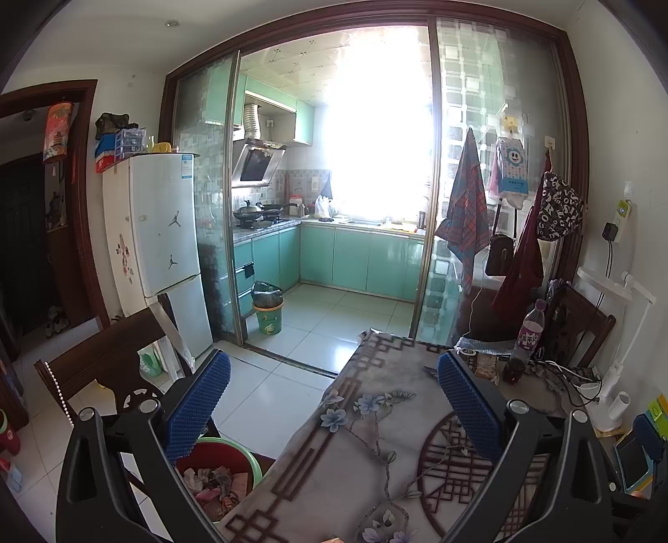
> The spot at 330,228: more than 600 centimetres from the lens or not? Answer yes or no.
No.
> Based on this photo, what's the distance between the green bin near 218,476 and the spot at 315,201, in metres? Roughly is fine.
Around 3.23 metres.
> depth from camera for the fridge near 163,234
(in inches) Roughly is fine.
Maybe 51 inches.
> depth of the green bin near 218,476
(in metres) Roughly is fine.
I'd estimate 0.43 metres.
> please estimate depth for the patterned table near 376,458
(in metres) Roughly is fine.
Looks like 0.39 metres.
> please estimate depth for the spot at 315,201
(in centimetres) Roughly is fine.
Somewhere near 329 centimetres.
